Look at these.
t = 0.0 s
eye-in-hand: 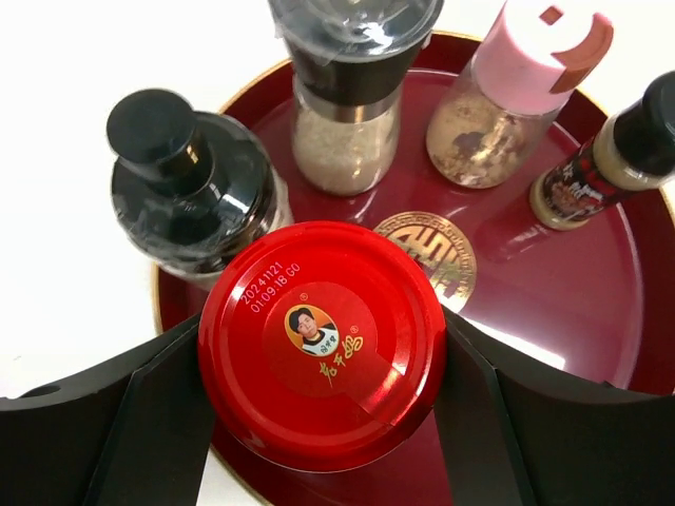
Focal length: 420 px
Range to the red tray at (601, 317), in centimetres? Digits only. 24.8
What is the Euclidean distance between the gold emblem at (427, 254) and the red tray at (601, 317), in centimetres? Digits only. 11.1
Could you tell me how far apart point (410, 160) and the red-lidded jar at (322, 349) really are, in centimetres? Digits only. 19.0
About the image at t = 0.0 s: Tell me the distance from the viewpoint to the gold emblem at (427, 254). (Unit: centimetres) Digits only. 25.4
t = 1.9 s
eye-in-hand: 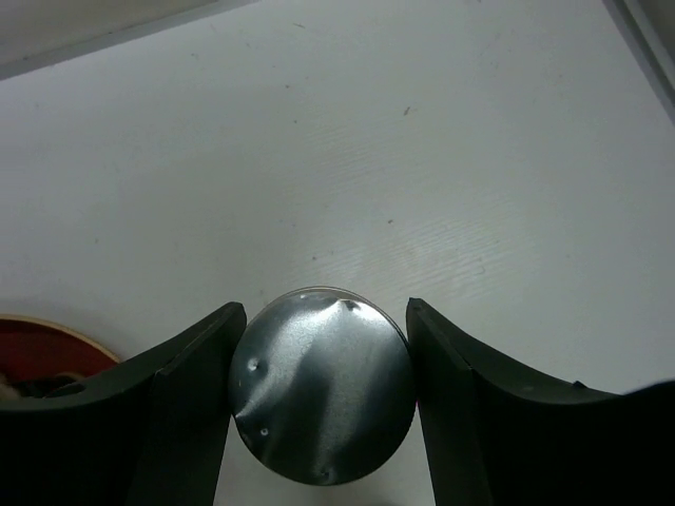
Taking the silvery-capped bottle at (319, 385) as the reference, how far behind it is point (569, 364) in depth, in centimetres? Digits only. 16.9
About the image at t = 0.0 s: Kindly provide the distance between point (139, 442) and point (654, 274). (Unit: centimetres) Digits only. 28.4
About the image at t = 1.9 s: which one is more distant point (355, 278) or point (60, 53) point (60, 53)
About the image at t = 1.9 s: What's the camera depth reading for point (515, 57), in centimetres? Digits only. 33.3
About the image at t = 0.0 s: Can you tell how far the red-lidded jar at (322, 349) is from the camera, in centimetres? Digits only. 10.7
